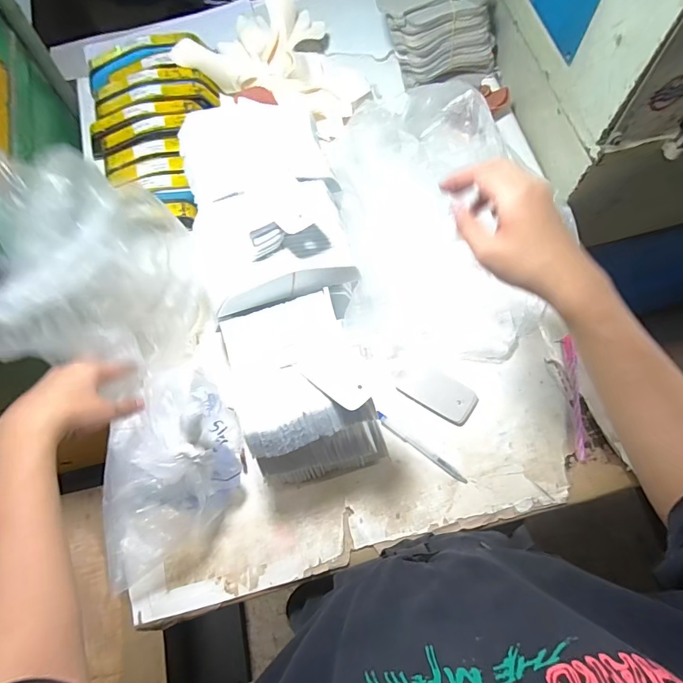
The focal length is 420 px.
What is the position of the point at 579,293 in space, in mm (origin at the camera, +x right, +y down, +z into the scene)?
(183, -37, 321)

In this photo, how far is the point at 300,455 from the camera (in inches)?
18.91

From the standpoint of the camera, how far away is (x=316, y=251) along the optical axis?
51.3cm

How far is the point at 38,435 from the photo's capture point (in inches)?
14.52

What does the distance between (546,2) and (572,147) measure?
0.613 ft

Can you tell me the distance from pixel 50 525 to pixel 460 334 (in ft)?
1.614

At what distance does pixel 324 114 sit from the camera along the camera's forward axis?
0.707m

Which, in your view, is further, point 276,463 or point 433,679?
point 276,463

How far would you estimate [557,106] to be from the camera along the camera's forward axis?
24.47 inches

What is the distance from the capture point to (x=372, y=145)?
61.7 cm

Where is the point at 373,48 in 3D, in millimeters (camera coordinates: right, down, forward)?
(61, -539, 811)

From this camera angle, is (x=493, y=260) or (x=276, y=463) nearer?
(x=493, y=260)

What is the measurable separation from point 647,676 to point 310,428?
30.9cm

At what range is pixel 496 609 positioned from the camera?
293mm

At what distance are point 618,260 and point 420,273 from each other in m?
0.938

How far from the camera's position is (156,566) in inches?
21.04

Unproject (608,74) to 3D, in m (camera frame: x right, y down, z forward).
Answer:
(0.315, -0.313, 0.503)

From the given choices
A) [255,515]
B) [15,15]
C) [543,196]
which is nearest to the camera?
[543,196]

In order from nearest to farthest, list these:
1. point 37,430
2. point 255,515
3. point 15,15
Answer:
point 37,430
point 255,515
point 15,15

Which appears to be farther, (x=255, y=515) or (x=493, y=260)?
(x=255, y=515)

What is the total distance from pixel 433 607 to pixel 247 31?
0.915 m

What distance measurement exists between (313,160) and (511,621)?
557 mm

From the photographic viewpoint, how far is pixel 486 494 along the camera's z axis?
53.1cm
